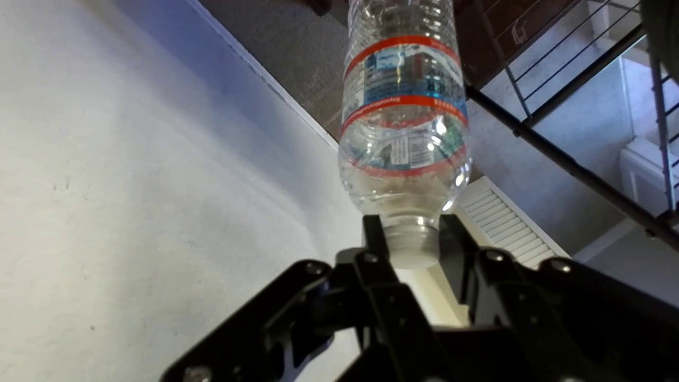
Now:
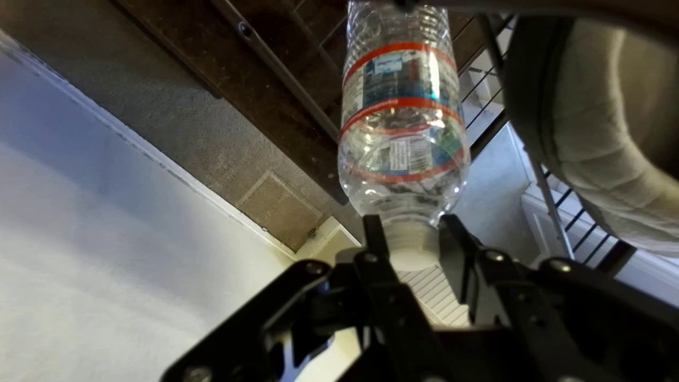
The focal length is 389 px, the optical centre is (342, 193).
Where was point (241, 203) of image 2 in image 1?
[329, 124]
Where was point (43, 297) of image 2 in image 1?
[199, 164]
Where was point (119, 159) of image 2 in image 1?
[232, 68]
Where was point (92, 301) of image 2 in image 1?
[229, 175]
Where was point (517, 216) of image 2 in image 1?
[611, 172]
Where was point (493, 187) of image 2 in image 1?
[590, 136]
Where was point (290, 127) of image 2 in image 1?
hidden
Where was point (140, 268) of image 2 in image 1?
[256, 160]
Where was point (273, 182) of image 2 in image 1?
hidden
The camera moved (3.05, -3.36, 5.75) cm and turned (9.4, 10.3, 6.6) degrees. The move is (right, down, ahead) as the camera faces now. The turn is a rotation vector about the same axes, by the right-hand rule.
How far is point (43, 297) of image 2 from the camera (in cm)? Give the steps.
Match in image 1: (199, 164)
Lens distortion: small
With the camera's turn undone = (199, 164) rotated by (-9.4, -10.3, -6.6) degrees = (113, 251)
Parallax in x = 113 - 43 = 70 px
Pixels from centre = 113 - 342 = -229 px
Depth = (focal length * move right - pixels from centre * move ahead) / parallax = (389 * 3.05 - (-229) * 5.75) / 70 = (1186.45 - (-1316.75)) / 70 = 2503.2 / 70 = 35.8 cm
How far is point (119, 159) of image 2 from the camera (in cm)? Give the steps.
Match in image 1: (232, 68)
Lens distortion: small
With the camera's turn undone = (232, 68) rotated by (-9.4, -10.3, -6.6) degrees = (146, 147)
Parallax in x = 146 - 119 = 27 px
Pixels from centre = 146 - 342 = -196 px
Depth = (focal length * move right - pixels from centre * move ahead) / parallax = (389 * 3.05 - (-196) * 5.75) / 27 = (1186.45 - (-1127)) / 27 = 2313.45 / 27 = 85.7 cm
